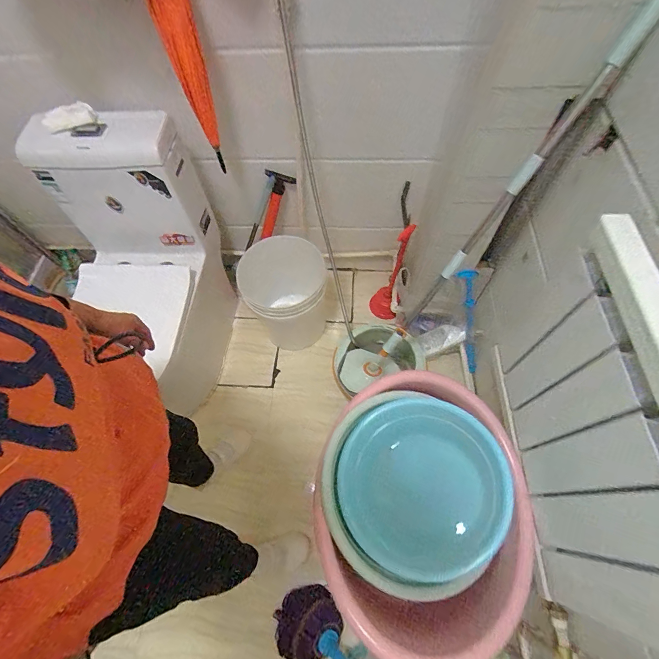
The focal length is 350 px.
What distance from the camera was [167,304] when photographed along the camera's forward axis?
3.909ft

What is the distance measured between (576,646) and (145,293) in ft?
4.693

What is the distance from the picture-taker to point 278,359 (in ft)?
4.760

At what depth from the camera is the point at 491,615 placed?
756mm

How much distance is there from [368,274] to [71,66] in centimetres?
115.1

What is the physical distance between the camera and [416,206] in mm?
1201

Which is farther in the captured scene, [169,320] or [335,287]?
[335,287]

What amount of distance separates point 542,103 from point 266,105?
0.696m

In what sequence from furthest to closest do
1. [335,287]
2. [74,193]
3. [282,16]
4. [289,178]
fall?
1. [335,287]
2. [289,178]
3. [74,193]
4. [282,16]

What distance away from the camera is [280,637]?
101.4cm

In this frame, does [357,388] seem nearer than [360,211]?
Yes

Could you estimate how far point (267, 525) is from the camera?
1.186 m

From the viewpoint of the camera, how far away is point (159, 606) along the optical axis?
543 mm

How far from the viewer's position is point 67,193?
0.986 metres

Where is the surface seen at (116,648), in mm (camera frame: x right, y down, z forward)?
(-630, 943, 1019)

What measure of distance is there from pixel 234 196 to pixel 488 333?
1.079 m

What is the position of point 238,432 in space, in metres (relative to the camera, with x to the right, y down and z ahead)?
(-0.345, 0.390, 1.313)

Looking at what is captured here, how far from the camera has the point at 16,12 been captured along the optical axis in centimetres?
75.1

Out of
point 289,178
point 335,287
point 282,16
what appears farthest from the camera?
point 335,287

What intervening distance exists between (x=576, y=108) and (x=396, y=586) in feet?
3.400

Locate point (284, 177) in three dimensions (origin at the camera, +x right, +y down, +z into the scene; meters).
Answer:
(-0.153, -0.521, 1.189)

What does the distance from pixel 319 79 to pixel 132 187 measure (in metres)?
0.614

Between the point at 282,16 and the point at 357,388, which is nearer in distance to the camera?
the point at 282,16
